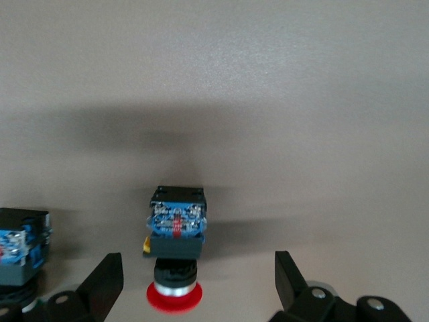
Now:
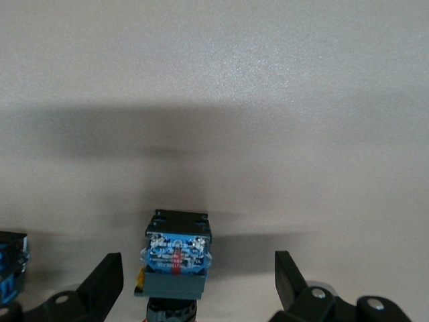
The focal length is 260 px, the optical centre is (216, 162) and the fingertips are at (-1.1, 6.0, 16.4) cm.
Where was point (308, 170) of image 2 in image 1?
[299, 154]
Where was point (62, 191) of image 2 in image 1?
[76, 173]
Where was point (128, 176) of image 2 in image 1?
[133, 157]
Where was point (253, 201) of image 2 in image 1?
[246, 178]
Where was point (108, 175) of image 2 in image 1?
[115, 158]
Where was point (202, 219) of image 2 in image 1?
[198, 191]
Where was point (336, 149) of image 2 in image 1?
[325, 134]
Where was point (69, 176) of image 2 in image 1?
[82, 159]
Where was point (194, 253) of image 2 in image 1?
[192, 218]
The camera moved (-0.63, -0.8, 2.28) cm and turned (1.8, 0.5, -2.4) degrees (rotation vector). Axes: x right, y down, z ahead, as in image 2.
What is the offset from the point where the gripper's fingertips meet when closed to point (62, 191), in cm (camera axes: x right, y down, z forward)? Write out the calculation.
Match in image 1: (76, 173)
Lens distortion: small
Corrected for the turn = (76, 173) rotated by (-1.8, -0.5, 2.4) degrees = (72, 175)
Disparity in y = 175 - 191 = -16 px
Pixels from centre = 175 - 162 = 13 px
Depth = (focal length * move down - pixels from centre * move ahead) / disparity = (260 * (-0.8) - 13 * 2.28) / (-16) = (-208 - 29.64) / (-16) = -237.64 / (-16) = 14.9 cm
Right of the camera = (x - centre x) * depth / focal length = (62 - 216) * 14.9 / 260 = -8.8 cm
Down from the camera = (y - centre y) * depth / focal length = (191 - 162) * 14.9 / 260 = 1.7 cm
From the fingertips = (right, down, depth) - fingertips = (-8.8, 1.7, 14.9) - (-1.1, 6.0, 16.4) = (-7.7, -4.3, -1.5) cm
Between the fingers? no
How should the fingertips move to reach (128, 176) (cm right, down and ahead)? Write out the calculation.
Match in image 1: (133, 157)
Lens distortion: small
Corrected for the turn = (133, 157) rotated by (-1.8, -0.5, 2.4) degrees = (131, 162)
Disparity in y = 162 - 176 = -14 px
Pixels from centre = 162 - 162 = 0 px
Depth = (focal length * move down - pixels from centre * move ahead) / disparity = (260 * (-0.8) - 0 * 2.28) / (-14) = (-208 - 0) / (-14) = -208 / (-14) = 14.9 cm
Right of the camera = (x - centre x) * depth / focal length = (128 - 216) * 14.9 / 260 = -5.0 cm
Down from the camera = (y - centre y) * depth / focal length = (176 - 162) * 14.9 / 260 = 0.8 cm
From the fingertips = (right, down, depth) - fingertips = (-5.0, 0.8, 14.9) - (-1.1, 6.0, 16.4) = (-3.9, -5.2, -1.5) cm
Between the fingers? no
